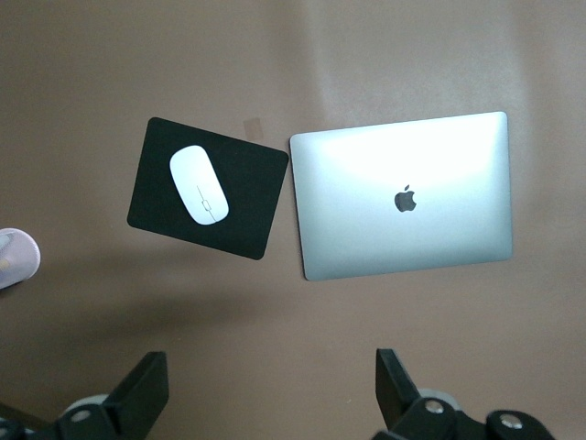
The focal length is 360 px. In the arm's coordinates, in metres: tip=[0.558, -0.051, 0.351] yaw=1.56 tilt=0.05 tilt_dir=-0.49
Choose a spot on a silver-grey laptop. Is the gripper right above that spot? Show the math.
Silver-grey laptop: at (404, 196)
Going straight down, the gripper lands at: (295, 233)
Gap right in the picture ≈ 0.156 m
Gap up in the picture ≈ 0.050 m
Picture right, in the arm's axes = (cos(yaw), sin(yaw)) = (cos(1.56), sin(1.56)) = (0.011, 1.000)
Picture up, in the arm's axes = (-sin(yaw), cos(yaw)) = (-1.000, 0.011)
Move = gap right × picture right + gap up × picture up = 0.156 × (0.011, 1.000) + 0.050 × (-1.000, 0.011) = (-0.048, 0.157) m
Goal = tip + move = (0.558, -0.051) + (-0.048, 0.157) = (0.510, 0.106) m
Length of the move = √((-0.048)² + 0.157²) = 0.164 m
Lined up (within 0.02 m)? 0.164 ≥ 0.02, so no
